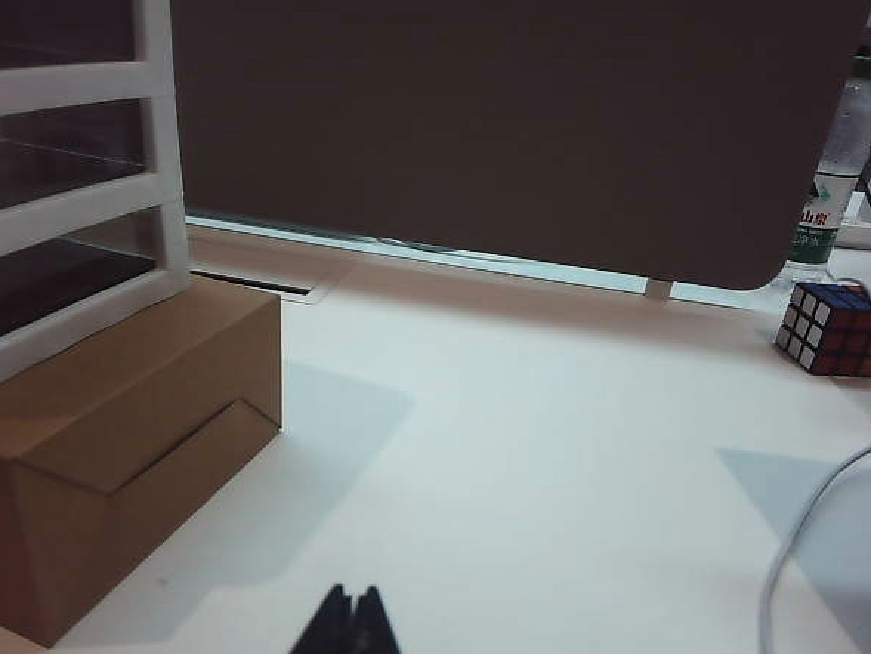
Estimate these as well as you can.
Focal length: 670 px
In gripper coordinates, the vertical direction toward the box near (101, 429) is down.
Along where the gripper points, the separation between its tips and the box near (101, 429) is 14.8 cm.
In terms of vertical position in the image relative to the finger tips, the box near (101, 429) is further up.
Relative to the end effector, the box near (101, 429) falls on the left.
